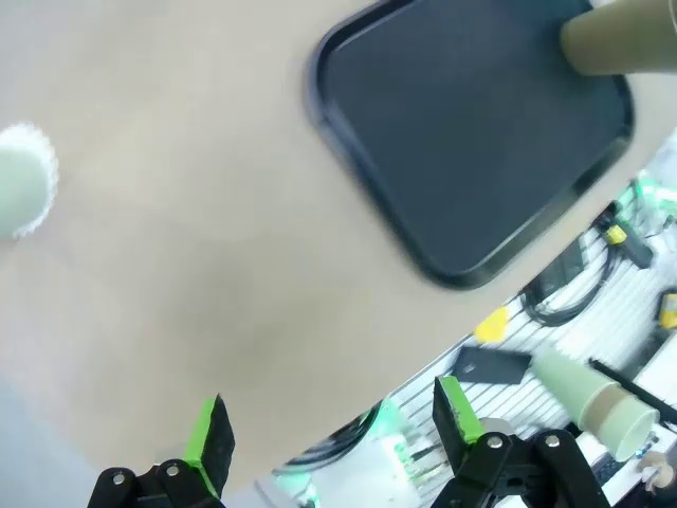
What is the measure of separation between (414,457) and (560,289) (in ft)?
1.182

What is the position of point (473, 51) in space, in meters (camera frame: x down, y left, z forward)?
(-0.182, -0.121, 0.291)

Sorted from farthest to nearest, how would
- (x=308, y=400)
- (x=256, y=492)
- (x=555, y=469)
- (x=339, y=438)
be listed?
(x=256, y=492) → (x=339, y=438) → (x=308, y=400) → (x=555, y=469)

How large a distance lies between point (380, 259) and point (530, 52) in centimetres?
25.1

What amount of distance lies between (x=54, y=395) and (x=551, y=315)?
71.3 centimetres

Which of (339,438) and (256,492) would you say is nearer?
(339,438)

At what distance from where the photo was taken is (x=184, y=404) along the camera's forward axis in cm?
33.6

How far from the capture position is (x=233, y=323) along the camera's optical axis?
12.75 inches

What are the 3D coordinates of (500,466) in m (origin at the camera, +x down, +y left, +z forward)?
(0.051, -0.040, 0.078)

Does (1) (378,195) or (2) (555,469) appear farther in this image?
(1) (378,195)

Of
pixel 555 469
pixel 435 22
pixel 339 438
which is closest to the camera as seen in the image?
pixel 555 469

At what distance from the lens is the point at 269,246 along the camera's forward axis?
0.312m

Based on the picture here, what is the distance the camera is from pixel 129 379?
0.318 meters

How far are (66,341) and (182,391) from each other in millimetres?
126

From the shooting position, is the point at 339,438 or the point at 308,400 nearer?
the point at 308,400

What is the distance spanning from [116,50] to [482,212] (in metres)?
0.351

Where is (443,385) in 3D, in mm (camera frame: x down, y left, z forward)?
(43, -35, 120)

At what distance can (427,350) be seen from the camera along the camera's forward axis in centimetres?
37.0

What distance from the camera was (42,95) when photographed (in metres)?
0.236

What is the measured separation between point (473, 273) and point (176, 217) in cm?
27.0

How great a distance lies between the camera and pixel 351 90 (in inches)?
11.21

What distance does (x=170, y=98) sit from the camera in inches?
10.36

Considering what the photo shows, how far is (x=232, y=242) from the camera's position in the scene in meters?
0.305
